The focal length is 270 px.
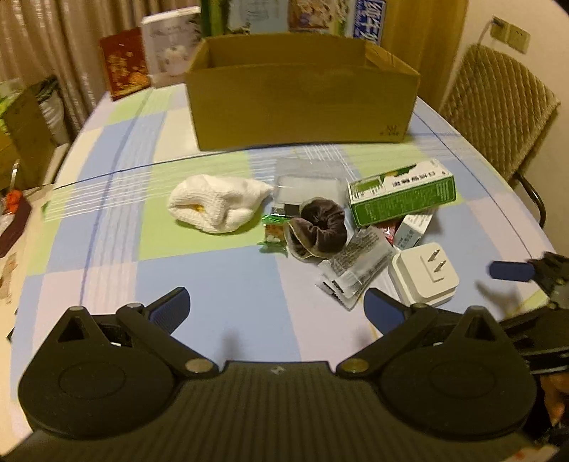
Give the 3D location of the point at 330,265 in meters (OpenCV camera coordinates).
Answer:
(0.046, 0.035, 0.232)

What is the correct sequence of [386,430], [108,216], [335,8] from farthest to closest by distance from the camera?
[335,8] > [108,216] > [386,430]

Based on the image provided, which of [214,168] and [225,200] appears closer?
[225,200]

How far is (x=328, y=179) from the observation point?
0.33 metres

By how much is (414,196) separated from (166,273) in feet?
0.86

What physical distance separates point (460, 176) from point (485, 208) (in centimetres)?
7.0

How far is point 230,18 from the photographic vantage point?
17.29 inches

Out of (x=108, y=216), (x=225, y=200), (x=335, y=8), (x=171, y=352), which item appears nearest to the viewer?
(x=171, y=352)

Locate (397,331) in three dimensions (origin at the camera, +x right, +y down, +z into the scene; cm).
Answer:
(3.7, 3.4, 7.3)

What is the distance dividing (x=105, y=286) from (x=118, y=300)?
26 mm

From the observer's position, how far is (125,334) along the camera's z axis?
0.252 feet

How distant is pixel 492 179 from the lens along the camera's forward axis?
355 millimetres

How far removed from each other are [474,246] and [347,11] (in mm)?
648

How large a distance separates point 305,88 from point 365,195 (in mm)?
172

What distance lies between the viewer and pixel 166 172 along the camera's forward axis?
1.123 feet

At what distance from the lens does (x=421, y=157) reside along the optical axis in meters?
0.38

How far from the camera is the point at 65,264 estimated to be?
0.24 metres

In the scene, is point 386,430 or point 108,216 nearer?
point 386,430

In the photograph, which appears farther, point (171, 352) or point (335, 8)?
point (335, 8)

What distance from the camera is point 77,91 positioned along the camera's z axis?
83.4 cm

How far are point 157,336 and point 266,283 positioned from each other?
0.18 meters

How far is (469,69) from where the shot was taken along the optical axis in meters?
0.63

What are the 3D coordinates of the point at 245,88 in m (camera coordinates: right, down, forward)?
(-0.043, -0.172, 0.299)
